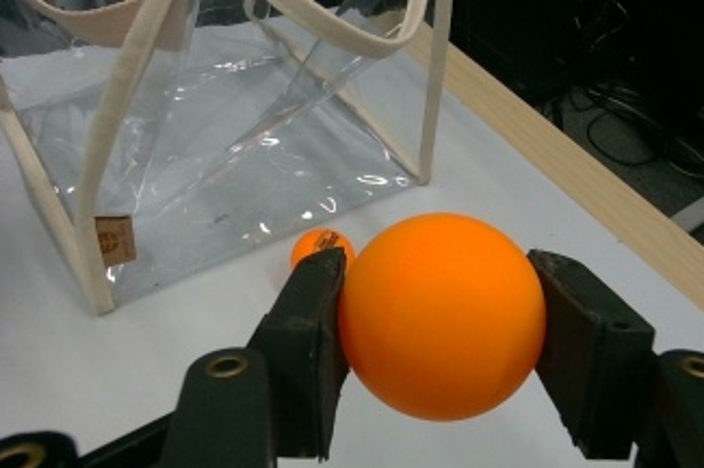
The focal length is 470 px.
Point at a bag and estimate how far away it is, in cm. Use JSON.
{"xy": [215, 120], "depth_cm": 38.7}
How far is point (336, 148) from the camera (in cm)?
39.3
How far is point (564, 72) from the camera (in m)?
1.619
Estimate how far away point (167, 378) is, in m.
0.255
